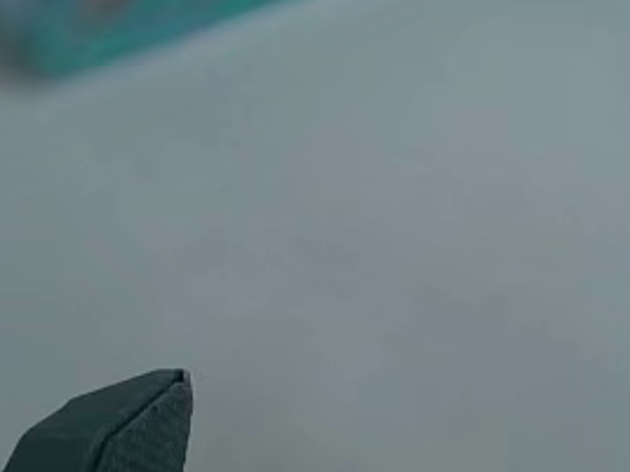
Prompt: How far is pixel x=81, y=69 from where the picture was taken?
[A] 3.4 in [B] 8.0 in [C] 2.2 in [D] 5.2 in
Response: B

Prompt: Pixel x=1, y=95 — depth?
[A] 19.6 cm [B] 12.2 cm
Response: A

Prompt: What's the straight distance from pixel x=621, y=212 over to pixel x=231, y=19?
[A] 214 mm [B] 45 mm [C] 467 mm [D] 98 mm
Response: D

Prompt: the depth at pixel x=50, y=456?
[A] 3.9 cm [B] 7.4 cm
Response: B

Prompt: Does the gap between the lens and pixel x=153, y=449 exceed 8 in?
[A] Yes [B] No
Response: B

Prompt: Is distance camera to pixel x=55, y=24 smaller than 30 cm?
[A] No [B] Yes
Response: B

